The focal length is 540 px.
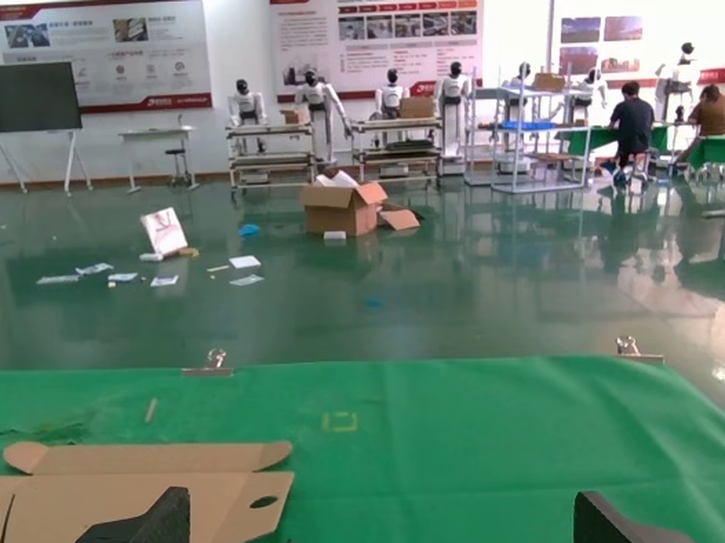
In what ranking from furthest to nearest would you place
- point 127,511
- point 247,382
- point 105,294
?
1. point 105,294
2. point 247,382
3. point 127,511

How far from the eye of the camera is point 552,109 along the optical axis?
6771 mm

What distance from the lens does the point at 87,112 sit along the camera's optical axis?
6.859m

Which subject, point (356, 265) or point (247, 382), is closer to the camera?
point (247, 382)

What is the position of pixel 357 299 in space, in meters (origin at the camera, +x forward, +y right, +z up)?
(3.433, -0.032, -0.179)

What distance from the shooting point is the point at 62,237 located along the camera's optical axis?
4910 millimetres

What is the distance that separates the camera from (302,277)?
12.600 ft

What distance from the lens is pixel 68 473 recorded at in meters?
0.542

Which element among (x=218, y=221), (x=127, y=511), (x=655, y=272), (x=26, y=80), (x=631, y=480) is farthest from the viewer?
(x=26, y=80)

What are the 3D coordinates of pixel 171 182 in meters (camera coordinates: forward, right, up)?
(7.310, -2.608, 1.214)

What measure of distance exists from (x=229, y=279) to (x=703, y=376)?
287.1cm

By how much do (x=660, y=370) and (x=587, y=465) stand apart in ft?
0.821

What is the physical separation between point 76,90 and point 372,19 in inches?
151.69

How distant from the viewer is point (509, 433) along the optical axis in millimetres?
598

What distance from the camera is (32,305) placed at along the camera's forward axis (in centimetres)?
341.8

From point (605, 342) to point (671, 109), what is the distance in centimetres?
547.3

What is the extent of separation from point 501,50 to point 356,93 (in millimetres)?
1948

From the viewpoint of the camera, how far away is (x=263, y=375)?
74.6 centimetres

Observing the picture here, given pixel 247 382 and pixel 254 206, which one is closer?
pixel 247 382

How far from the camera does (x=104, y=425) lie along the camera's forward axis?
63.4 centimetres

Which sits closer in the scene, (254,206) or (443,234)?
(443,234)

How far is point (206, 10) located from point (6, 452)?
7.154 metres

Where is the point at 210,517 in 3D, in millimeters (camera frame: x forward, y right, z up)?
(443, -127, -205)
